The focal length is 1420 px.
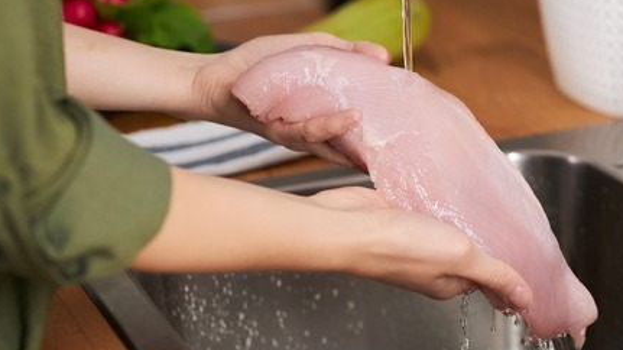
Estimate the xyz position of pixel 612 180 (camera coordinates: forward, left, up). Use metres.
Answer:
(1.22, -0.26, 0.00)

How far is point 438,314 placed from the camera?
1.26 meters

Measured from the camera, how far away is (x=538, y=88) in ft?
4.83

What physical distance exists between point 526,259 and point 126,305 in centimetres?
29

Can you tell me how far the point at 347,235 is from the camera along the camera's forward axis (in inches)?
31.5

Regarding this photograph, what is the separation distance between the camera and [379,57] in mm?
1071

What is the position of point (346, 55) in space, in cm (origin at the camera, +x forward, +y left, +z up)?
(104, -3, 9)

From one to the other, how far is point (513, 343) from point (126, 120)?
0.46 meters

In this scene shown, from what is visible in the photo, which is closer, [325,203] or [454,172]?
[325,203]

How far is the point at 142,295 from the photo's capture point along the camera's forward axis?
3.44 ft

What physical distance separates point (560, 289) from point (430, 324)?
0.85 ft

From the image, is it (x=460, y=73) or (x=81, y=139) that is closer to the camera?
(x=81, y=139)

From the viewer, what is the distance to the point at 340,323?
124cm

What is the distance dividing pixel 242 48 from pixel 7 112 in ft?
1.36

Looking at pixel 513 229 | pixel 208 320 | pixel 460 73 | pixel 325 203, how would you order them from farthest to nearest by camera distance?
pixel 460 73, pixel 208 320, pixel 513 229, pixel 325 203

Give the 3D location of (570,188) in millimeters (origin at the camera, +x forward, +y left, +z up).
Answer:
(1274, -234, -13)

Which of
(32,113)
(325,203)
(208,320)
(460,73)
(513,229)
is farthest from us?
(460,73)

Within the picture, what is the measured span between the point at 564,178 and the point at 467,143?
28cm

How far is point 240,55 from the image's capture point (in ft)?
3.58

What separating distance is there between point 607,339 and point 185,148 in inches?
16.5

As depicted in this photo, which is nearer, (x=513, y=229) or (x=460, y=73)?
(x=513, y=229)

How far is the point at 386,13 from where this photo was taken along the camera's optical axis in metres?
1.56

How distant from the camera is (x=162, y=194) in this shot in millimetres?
737
